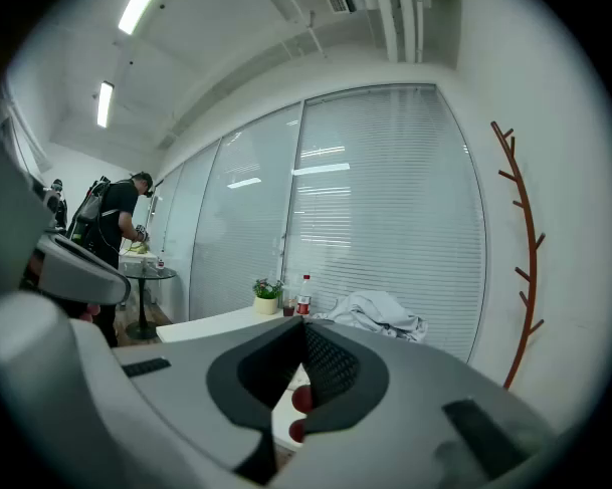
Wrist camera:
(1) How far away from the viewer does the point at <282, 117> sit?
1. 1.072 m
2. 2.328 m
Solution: 1. 1.072 m
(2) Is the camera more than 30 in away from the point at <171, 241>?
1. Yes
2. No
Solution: 1. Yes
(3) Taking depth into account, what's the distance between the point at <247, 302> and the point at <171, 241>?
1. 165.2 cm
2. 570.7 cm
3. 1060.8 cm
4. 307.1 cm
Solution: 1. 165.2 cm
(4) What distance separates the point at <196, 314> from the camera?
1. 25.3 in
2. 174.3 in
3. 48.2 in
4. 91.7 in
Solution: 3. 48.2 in
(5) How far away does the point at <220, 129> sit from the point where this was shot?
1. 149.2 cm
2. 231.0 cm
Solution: 1. 149.2 cm
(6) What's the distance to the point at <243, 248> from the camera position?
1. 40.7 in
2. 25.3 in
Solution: 1. 40.7 in
